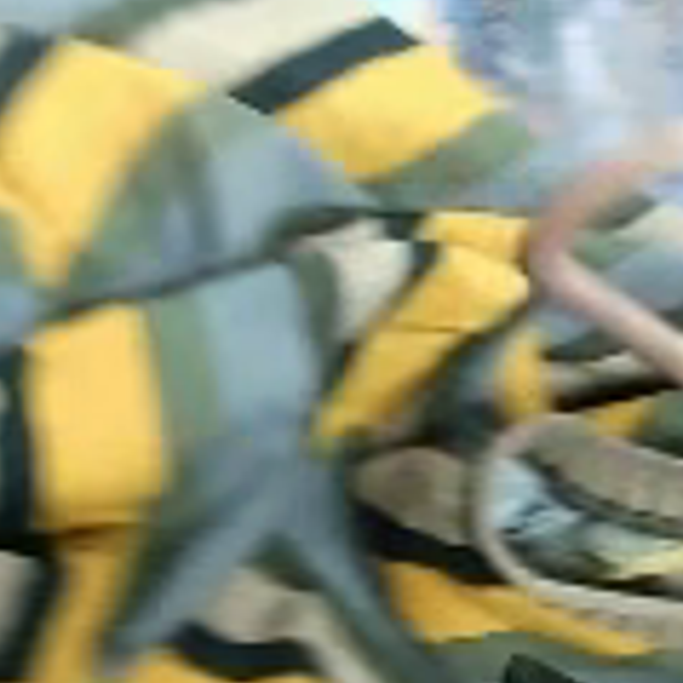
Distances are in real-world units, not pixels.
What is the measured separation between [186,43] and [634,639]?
0.643 feet

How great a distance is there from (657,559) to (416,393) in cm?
8.0

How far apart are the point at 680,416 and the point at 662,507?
2.8 centimetres

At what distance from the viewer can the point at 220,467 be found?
321 mm

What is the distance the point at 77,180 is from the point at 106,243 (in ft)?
0.053

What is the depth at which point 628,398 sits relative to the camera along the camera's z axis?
0.399 metres

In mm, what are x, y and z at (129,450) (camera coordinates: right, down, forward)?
(-46, 24, 297)

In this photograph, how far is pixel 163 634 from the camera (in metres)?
0.322

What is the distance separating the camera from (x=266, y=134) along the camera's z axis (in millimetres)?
346

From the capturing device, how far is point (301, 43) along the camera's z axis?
1.188ft

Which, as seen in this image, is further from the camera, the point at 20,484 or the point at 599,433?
the point at 599,433

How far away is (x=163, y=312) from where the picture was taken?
300 mm

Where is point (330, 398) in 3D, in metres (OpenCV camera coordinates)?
(-0.003, 0.015, 0.352)

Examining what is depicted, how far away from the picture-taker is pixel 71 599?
0.949 feet

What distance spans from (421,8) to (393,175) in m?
0.159

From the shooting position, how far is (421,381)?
0.374 meters

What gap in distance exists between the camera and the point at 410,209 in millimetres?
363

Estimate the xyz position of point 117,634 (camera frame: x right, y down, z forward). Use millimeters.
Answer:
(-51, 67, 310)

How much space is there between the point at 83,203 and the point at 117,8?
0.062 metres
